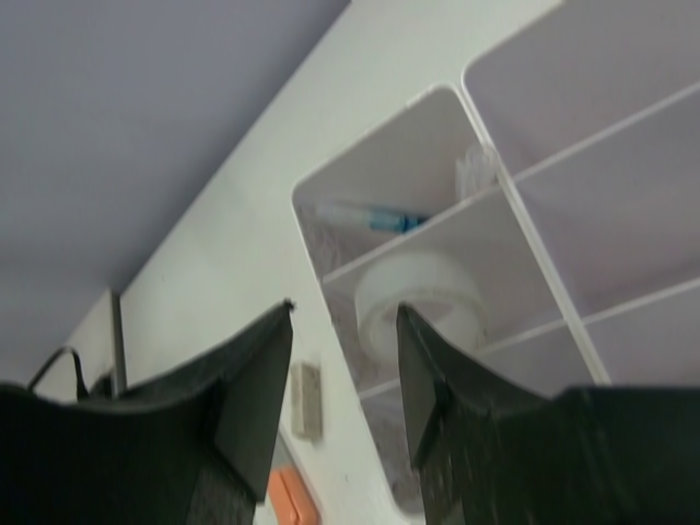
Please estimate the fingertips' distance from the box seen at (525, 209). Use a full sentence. The gap from the gripper tips to the box seen at (525, 209) is around 0.075 metres.
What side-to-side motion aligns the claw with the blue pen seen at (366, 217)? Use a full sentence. Centering the tool tip on the blue pen seen at (366, 217) calls for a sideways translation of 0.009 metres to the right.
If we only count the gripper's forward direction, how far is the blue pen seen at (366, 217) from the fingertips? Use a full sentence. The approach-axis offset between the TCP and the blue pen seen at (366, 217) is 0.080 metres.
